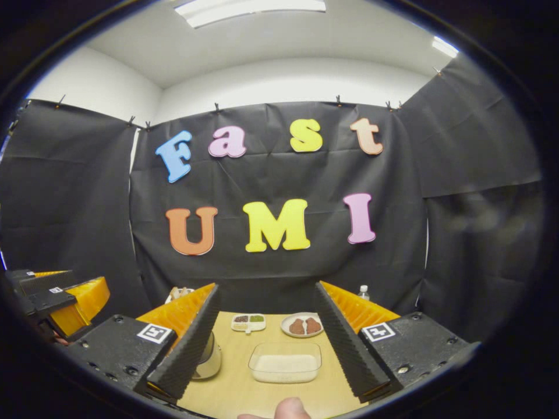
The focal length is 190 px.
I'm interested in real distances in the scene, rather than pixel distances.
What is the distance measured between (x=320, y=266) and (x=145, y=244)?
1072 mm

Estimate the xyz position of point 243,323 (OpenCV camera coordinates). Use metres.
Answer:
(-0.159, 0.606, 0.715)

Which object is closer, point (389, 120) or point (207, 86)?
point (389, 120)

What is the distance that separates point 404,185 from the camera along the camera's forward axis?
100.6 cm

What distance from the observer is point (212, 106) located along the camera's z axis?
3.629 feet

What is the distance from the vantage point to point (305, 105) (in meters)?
1.129

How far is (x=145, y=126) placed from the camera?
1125 millimetres

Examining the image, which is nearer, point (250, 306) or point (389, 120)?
point (250, 306)

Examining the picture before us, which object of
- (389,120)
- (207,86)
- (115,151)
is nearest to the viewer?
(115,151)

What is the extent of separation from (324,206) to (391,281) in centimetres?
68.5

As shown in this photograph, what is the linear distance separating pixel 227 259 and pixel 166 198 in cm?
57.2

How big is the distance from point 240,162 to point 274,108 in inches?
20.07

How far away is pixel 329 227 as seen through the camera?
1.010 meters

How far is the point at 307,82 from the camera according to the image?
1516mm

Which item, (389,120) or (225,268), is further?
(389,120)

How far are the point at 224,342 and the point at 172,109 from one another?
242.4cm

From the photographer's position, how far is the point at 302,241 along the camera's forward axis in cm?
101.0

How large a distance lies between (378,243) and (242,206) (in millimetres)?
823

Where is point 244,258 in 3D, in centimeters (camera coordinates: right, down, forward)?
(-18.9, 30.6, 99.1)

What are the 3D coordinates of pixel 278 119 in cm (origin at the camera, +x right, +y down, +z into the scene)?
(0.5, -67.5, 110.0)

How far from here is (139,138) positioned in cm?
100.3

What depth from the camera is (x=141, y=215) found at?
0.965 metres

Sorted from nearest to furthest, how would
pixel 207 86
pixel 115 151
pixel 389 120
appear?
pixel 115 151, pixel 389 120, pixel 207 86
